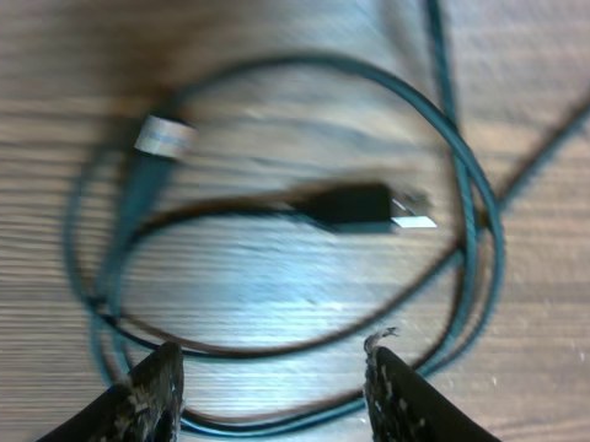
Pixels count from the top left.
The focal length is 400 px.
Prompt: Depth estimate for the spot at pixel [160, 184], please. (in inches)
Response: 5

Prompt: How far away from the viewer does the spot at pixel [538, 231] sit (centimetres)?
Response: 16

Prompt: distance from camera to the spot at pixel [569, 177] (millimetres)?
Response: 152

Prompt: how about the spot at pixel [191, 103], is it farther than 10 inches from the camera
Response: No.

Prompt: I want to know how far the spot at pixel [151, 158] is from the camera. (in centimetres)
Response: 13

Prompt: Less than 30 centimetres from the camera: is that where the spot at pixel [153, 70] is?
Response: Yes.

